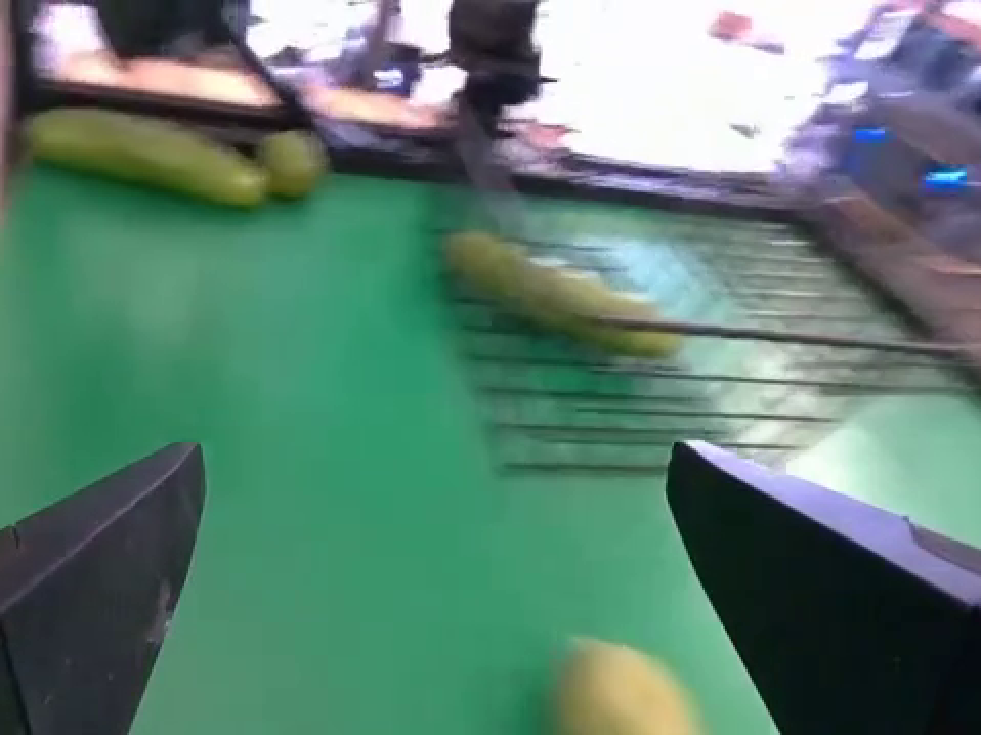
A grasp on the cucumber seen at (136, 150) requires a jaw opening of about 4.5 cm.
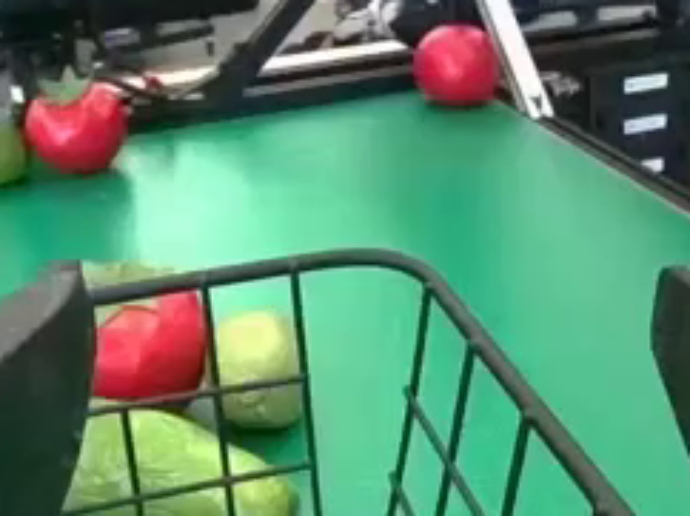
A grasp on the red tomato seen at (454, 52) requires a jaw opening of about 6.7 cm.
